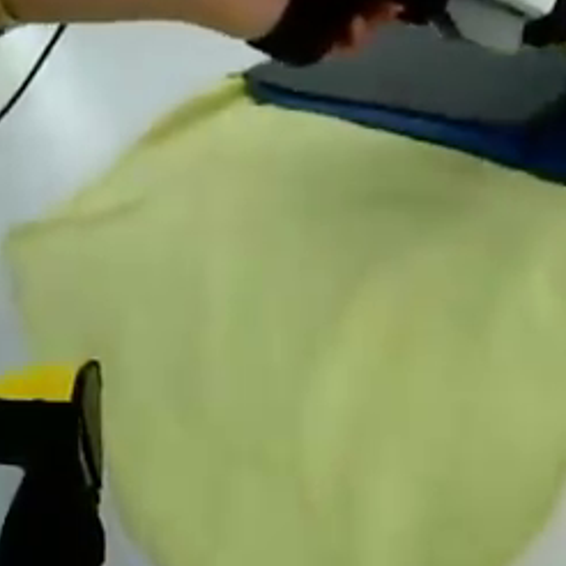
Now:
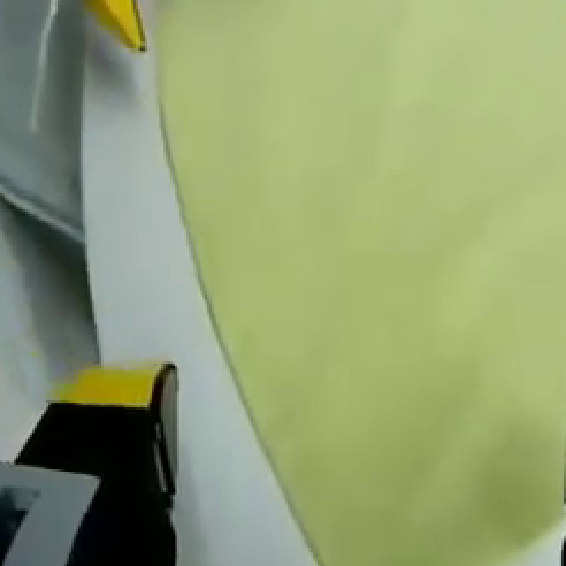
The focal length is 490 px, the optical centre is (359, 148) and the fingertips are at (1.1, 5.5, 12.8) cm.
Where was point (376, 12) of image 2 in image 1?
[188, 210]
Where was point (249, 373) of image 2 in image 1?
[164, 554]
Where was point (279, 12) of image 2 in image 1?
[107, 244]
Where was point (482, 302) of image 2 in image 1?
[340, 420]
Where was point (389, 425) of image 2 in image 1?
[298, 554]
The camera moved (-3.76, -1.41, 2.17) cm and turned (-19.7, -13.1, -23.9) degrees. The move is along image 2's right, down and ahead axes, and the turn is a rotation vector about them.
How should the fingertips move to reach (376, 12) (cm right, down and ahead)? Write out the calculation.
Same point in image 1: (188, 210)
Lens distortion: too large to triangulate
Estimated depth ≈ 25.9 cm
Right of the camera ≈ 0.9 cm
Down from the camera ≈ -7.4 cm
Offset = (right, down, depth) − fingertips = (0.9, -7.4, 25.9) − (1.1, 5.5, 12.8) = (-0.2, -12.9, 13.1) cm
Between the fingers? no
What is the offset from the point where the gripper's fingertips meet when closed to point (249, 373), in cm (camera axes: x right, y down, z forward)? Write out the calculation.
Same point in image 1: (164, 554)
Lens distortion: too large to triangulate
Estimated depth ≈ 14.1 cm
Right of the camera ≈ -3.5 cm
Down from the camera ≈ 7.2 cm
Offset = (right, down, depth) − fingertips = (-3.5, 7.2, 14.1) − (1.1, 5.5, 12.8) = (-4.6, 1.7, 1.3) cm
Between the fingers? maybe
